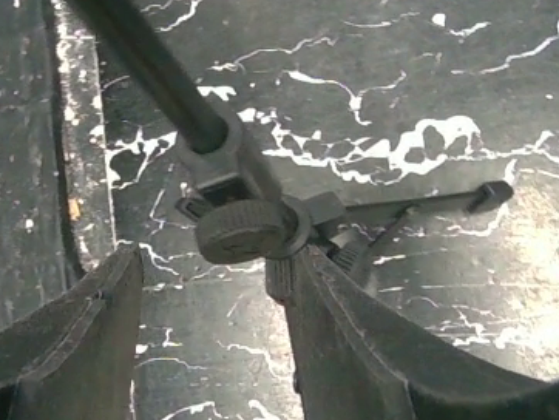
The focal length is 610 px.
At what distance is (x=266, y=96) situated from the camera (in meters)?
0.33

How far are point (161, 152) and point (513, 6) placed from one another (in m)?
0.20

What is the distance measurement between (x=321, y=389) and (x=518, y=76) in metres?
0.23

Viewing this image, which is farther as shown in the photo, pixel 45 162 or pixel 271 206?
pixel 45 162

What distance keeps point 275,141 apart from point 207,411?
0.486 feet

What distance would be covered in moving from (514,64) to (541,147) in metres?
0.04

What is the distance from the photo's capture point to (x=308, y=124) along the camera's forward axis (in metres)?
0.32

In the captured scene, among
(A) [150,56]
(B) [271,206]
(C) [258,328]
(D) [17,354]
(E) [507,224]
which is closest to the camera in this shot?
(D) [17,354]

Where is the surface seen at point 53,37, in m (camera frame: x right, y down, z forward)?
(-0.147, -0.112, 0.376)

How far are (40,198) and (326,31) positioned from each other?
0.655 ft

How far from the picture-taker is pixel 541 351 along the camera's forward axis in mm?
286

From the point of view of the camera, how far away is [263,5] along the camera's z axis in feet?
1.09

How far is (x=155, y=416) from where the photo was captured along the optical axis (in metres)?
0.33

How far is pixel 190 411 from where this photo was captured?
0.33 metres

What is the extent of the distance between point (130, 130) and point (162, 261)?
8.0cm

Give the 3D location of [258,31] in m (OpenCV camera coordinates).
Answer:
(-0.012, -0.099, 0.332)

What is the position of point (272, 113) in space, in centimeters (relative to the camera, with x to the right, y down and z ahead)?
(-0.4, -5.2, 32.6)

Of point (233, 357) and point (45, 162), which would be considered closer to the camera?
point (233, 357)

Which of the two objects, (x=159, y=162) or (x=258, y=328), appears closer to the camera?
(x=258, y=328)

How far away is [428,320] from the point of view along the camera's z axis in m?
0.30

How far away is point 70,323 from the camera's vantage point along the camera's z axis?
0.307 ft

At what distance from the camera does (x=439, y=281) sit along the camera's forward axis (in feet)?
0.98

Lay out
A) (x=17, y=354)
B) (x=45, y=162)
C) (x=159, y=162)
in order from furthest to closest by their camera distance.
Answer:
(x=45, y=162) → (x=159, y=162) → (x=17, y=354)
